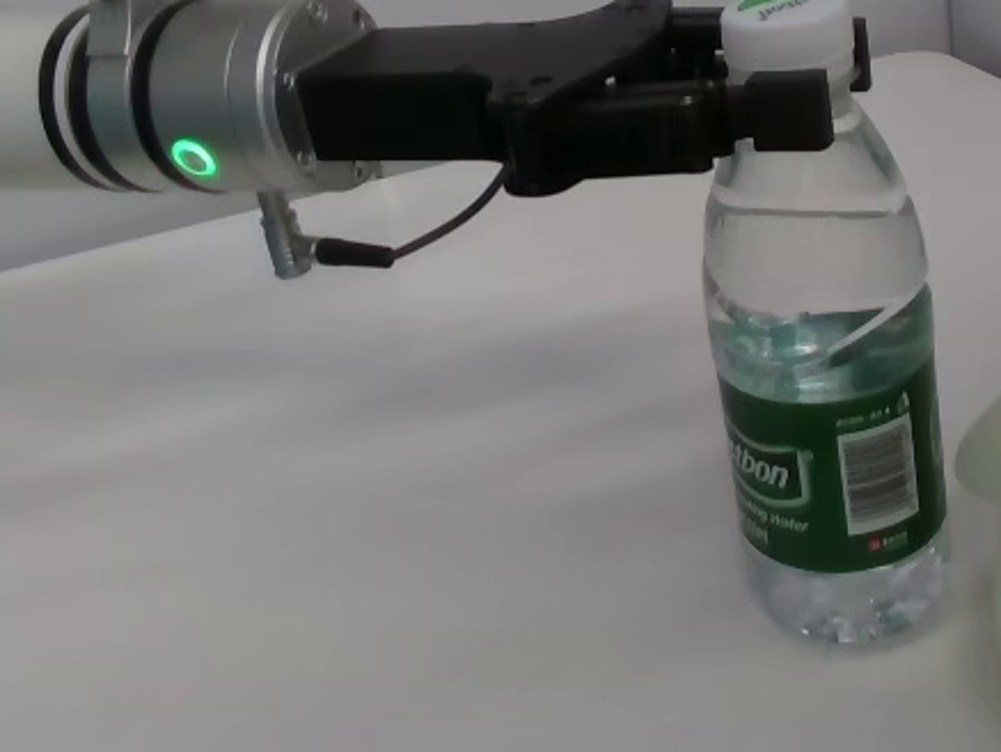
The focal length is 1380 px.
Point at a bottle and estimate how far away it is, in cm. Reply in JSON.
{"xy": [818, 299], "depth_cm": 35.3}
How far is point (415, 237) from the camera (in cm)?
70.1
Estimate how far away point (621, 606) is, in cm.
42.5
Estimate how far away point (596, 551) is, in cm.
45.0
